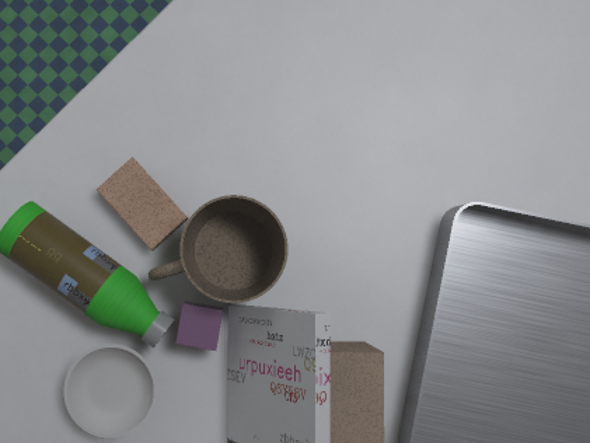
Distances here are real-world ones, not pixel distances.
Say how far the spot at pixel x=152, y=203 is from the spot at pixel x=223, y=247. 2.9 inches
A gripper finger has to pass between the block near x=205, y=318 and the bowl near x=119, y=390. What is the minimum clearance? 1.2 inches
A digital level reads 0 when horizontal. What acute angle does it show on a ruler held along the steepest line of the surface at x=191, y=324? 0°
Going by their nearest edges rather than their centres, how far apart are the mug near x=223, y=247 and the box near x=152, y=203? 0.4 inches
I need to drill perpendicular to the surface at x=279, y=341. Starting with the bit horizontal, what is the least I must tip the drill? 34°
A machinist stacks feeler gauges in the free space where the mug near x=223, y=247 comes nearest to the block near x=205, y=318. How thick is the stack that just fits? 0.4 inches
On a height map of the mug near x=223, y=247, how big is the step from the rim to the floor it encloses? 2.7 inches
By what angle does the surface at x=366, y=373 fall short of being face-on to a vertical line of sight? 0°
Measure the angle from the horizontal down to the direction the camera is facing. 83°
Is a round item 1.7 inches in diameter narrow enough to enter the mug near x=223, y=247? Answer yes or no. yes
